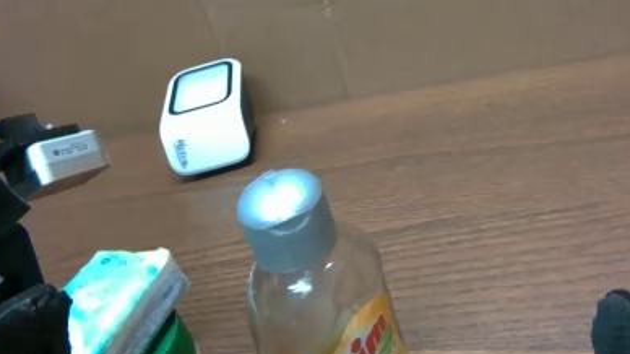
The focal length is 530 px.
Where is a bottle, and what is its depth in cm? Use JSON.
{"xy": [323, 325], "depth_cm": 18.6}
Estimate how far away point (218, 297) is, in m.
0.389
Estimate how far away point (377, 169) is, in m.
0.490
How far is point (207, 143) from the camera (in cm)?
54.5
